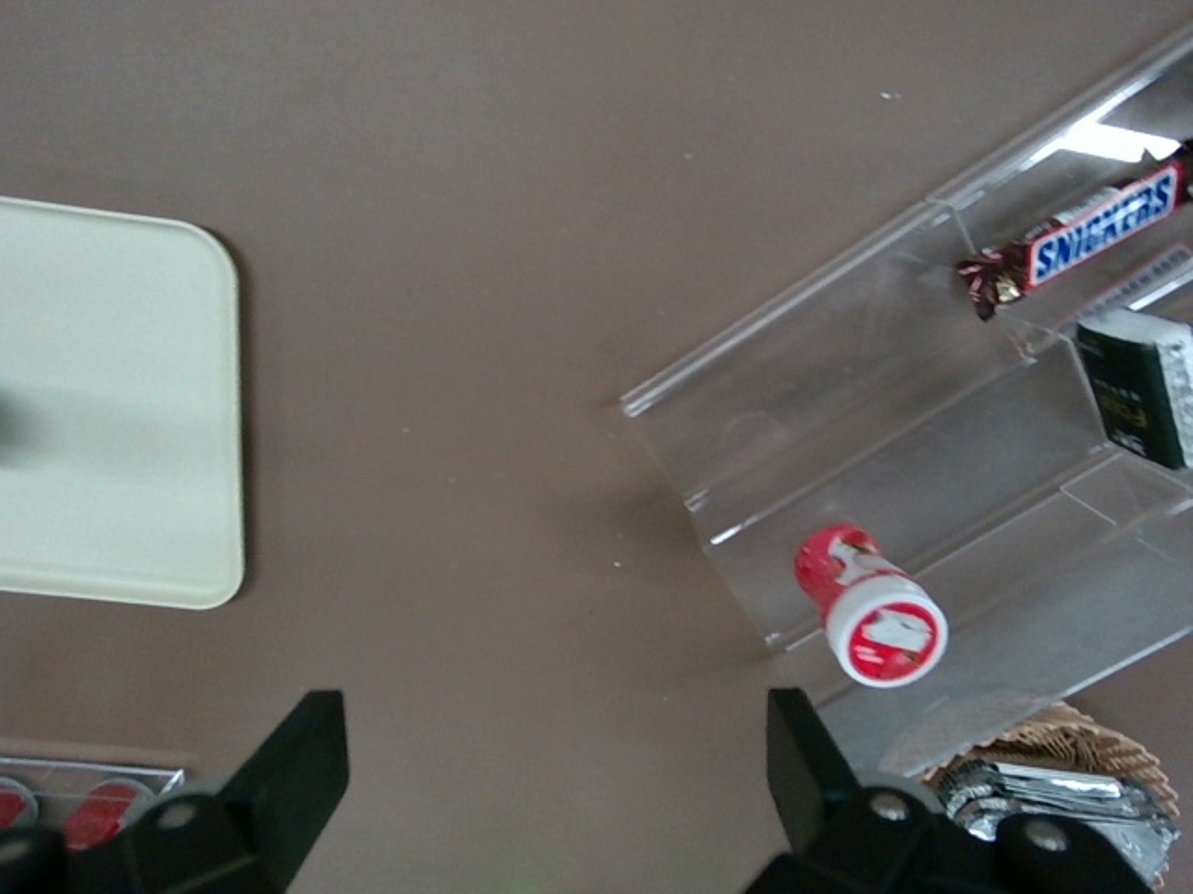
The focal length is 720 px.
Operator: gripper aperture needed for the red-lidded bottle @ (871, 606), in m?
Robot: 0.052
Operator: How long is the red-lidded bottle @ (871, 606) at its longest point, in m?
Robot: 0.093
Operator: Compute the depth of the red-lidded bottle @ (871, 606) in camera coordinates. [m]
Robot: 0.339
